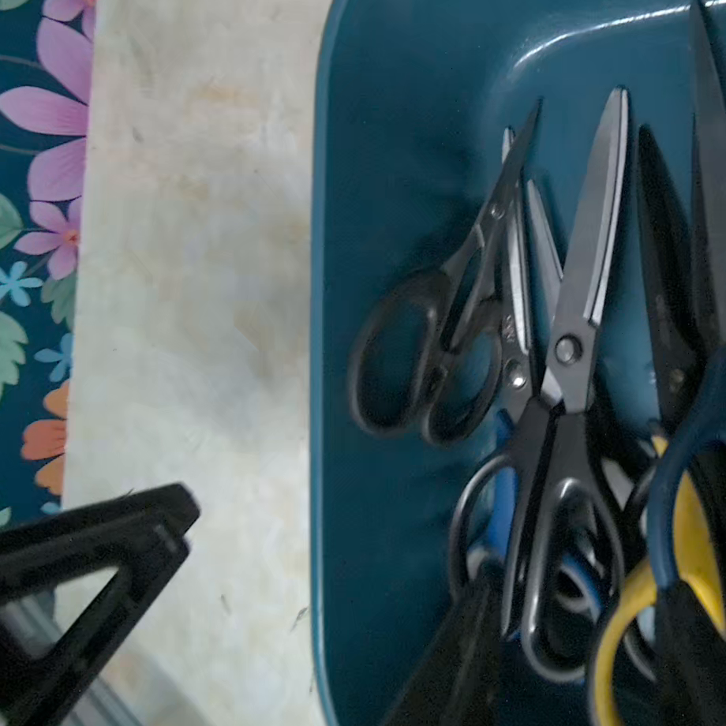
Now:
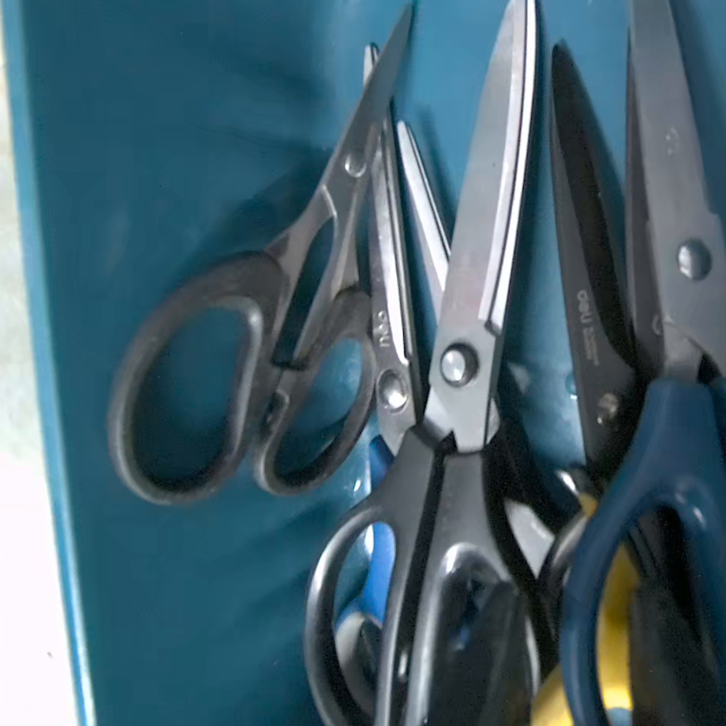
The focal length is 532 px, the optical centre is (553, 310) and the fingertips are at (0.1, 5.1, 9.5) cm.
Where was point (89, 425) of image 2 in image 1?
[335, 374]
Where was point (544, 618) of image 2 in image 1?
[628, 538]
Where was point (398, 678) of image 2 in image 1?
[518, 583]
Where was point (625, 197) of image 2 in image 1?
[690, 231]
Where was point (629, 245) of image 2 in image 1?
[693, 264]
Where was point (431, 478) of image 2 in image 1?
[546, 432]
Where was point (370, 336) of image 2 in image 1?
[500, 334]
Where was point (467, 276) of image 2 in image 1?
[575, 287]
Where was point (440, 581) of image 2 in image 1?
[552, 506]
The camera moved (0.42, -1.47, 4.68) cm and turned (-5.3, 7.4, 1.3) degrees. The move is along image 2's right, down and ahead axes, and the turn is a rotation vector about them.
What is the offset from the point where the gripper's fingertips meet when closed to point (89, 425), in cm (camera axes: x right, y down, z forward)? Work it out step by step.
In image 1: (335, 374)
Lens distortion: small
Without the rotation = (335, 374) rotated by (5.3, -7.4, -1.3) degrees = (253, 333)
Disparity in x = 253 - 89 = 164 px
Pixels from centre = 253 - 553 = -300 px
Depth = (focal length * move right - pixels from centre * move ahead) / disparity = (532 * 0.42 - (-300) * 4.68) / 164 = (223.44 - (-1404)) / 164 = 1627.44 / 164 = 9.9 cm
Right of the camera ≈ -8.7 cm
Down from the camera ≈ 2.0 cm
From the fingertips = (right, down, depth) - fingertips = (-8.7, 2.0, 9.9) - (0.1, 5.1, 9.5) = (-8.8, -3.1, 0.4) cm
Would the fingertips close on that exact spot? no
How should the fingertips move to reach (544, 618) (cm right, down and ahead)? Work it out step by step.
In image 1: (628, 538)
Lens distortion: small
Without the rotation = (628, 538) rotated by (5.3, -7.4, -1.3) degrees = (562, 479)
Disparity in y = 479 - 618 = -139 px
Pixels from centre = 479 - 310 = 169 px
Depth = (focal length * move down - pixels from centre * move ahead) / disparity = (532 * (-1.47) - 169 * 4.68) / (-139) = (-782.04 - 790.92) / (-139) = -1572.96 / (-139) = 11.3 cm
Right of the camera ≈ -0.2 cm
Down from the camera ≈ 6.1 cm
From the fingertips = (right, down, depth) - fingertips = (-0.2, 6.1, 11.3) - (0.1, 5.1, 9.5) = (-0.3, 1.0, 1.8) cm
Would the fingertips close on that exact spot? maybe
